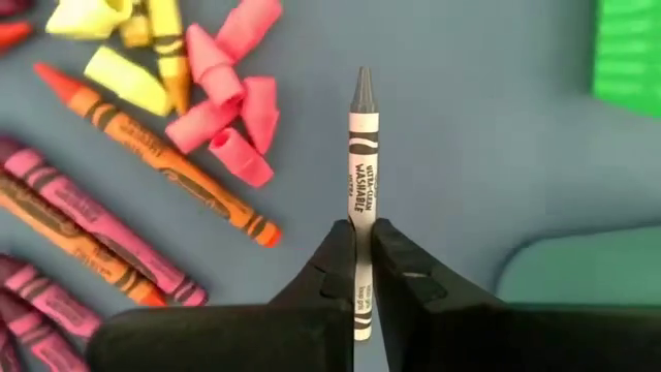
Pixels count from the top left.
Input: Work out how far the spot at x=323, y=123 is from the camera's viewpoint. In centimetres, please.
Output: 12 cm
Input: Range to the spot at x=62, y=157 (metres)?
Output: 0.11 m
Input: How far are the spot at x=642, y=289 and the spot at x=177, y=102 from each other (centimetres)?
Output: 17 cm
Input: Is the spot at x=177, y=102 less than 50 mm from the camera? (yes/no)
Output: No
